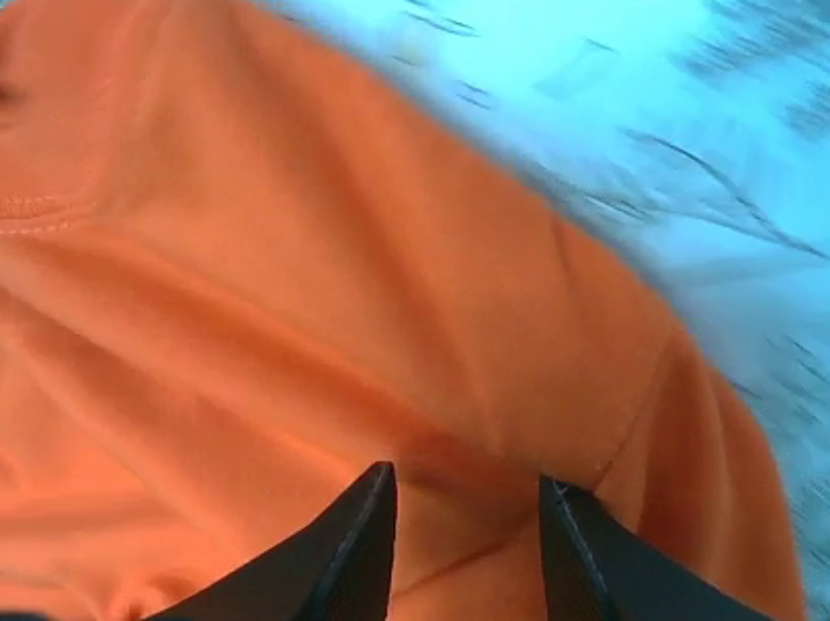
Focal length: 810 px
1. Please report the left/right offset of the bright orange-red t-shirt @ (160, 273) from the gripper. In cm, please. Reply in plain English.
Relative to the jaws, the side-to-side position of the bright orange-red t-shirt is 6.6 centimetres to the left.
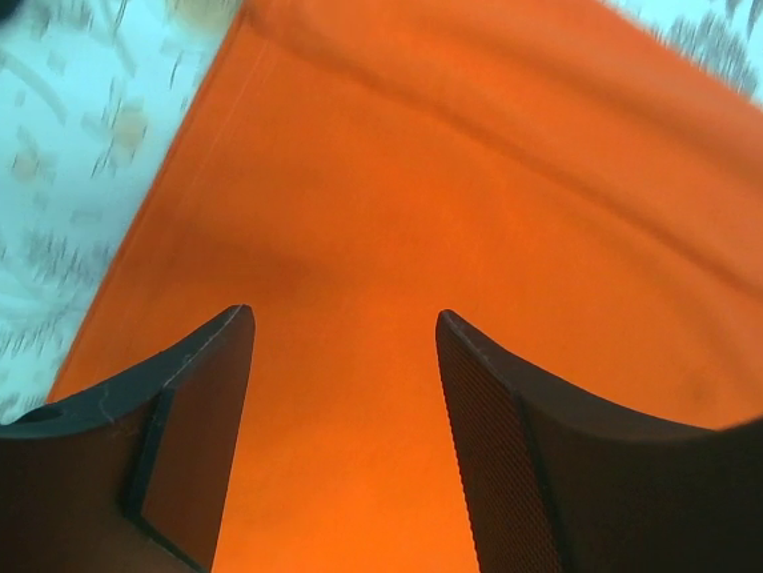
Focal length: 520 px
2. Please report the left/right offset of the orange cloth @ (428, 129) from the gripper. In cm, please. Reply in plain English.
Relative to the jaws, the side-to-side position of the orange cloth is 3.6 centimetres to the right.
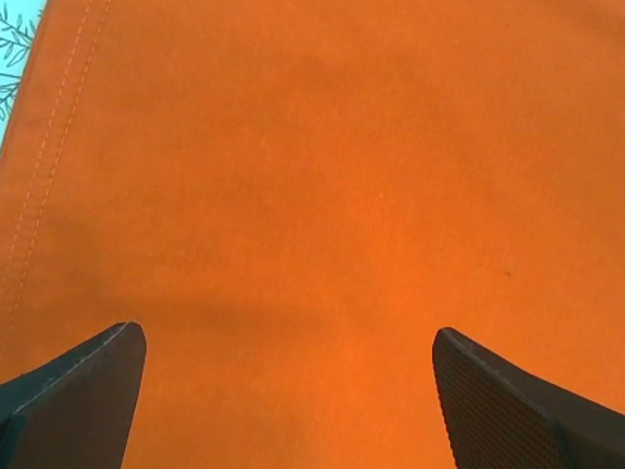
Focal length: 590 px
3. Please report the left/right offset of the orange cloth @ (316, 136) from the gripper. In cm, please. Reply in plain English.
Relative to the jaws, the side-to-side position of the orange cloth is 1.1 centimetres to the right.
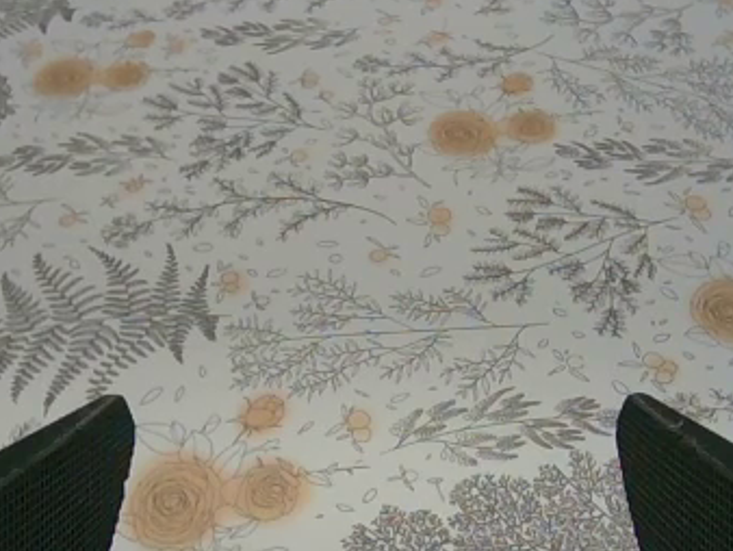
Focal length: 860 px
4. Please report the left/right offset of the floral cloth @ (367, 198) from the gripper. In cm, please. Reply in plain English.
Relative to the jaws, the side-to-side position of the floral cloth is 0.7 centimetres to the left.
